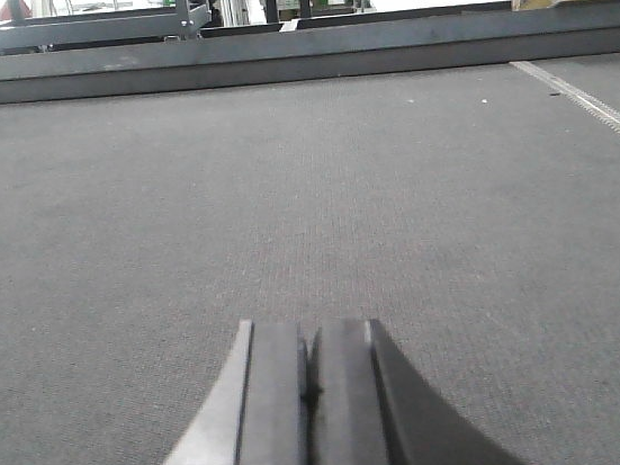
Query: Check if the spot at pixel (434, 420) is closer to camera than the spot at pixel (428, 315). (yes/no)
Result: Yes.
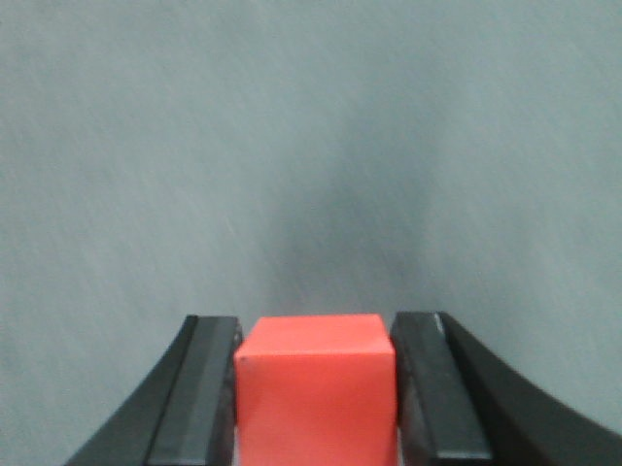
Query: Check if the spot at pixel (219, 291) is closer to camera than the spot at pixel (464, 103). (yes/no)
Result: Yes.
